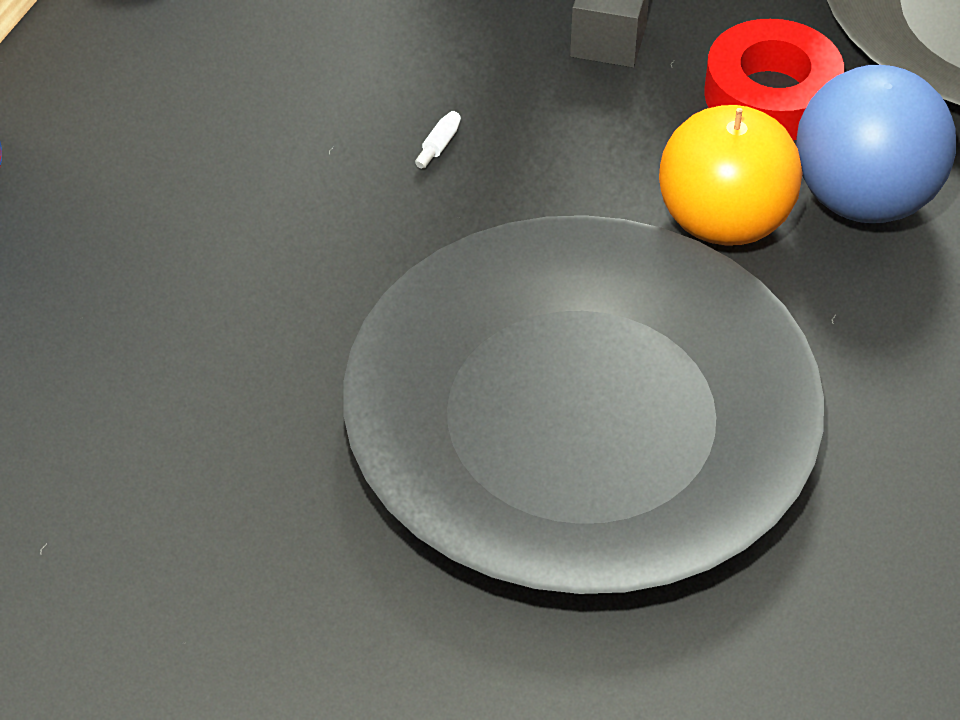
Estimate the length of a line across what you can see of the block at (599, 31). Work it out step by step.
Actual span ≈ 3.3 cm
Opposite edges: (571, 30), (643, 33)
Apparent span = √((643 - 571)² + (33 - 30)²) = 72 px
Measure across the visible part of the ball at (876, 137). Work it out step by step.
Actual span ≈ 6.5 cm
Opposite edges: (876, 65), (876, 222)
Apparent span = 222 - 65 = 157 px
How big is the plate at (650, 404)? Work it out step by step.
Actual span ≈ 18.7 cm
Opposite edges: (343, 404), (823, 404)
Apparent span = 823 - 343 = 480 px
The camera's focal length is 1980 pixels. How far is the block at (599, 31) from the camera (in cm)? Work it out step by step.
Distance from the camera = focal length · actual span / apparent span = 1980 · 3.3 / 72 = 90.8 cm
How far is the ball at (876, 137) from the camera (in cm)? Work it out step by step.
Distance from the camera = focal length · actual span / apparent span = 1980 · 6.5 / 157 = 82.0 cm
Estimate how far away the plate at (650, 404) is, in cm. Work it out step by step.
Distance from the camera = focal length · actual span / apparent span = 1980 · 18.7 / 480 = 77.1 cm
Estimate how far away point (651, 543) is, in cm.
73.8
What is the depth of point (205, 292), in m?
0.832
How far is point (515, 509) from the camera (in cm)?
75.6
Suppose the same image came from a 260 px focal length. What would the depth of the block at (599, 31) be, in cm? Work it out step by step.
Distance from the camera = focal length · actual span / apparent span = 260 · 3.3 / 72 = 11.9 cm
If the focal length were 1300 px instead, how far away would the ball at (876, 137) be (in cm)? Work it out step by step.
Distance from the camera = focal length · actual span / apparent span = 1300 · 6.5 / 157 = 53.8 cm
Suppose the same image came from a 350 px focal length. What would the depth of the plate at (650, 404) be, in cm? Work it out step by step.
Distance from the camera = focal length · actual span / apparent span = 350 · 18.7 / 480 = 13.6 cm
